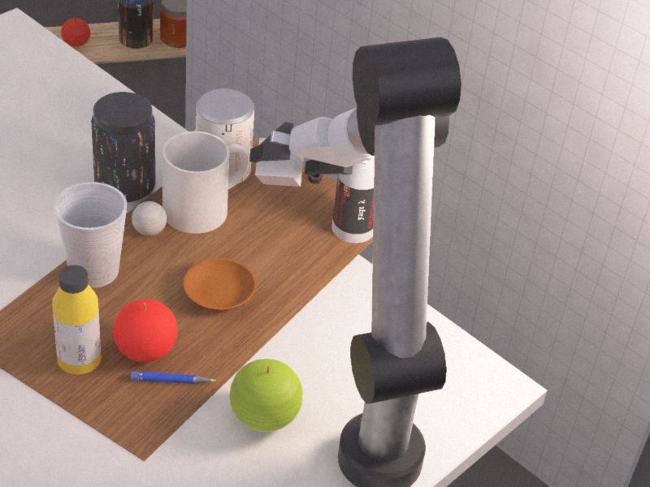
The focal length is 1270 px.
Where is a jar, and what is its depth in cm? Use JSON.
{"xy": [124, 144], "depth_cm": 154.7}
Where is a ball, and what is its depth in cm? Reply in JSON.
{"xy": [149, 218], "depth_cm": 154.7}
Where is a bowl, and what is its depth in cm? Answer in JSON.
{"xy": [219, 284], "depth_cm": 151.8}
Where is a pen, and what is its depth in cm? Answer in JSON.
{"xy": [168, 377], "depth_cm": 139.8}
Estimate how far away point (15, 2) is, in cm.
303.4
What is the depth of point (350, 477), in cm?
131.7
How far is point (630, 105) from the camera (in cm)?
162.6
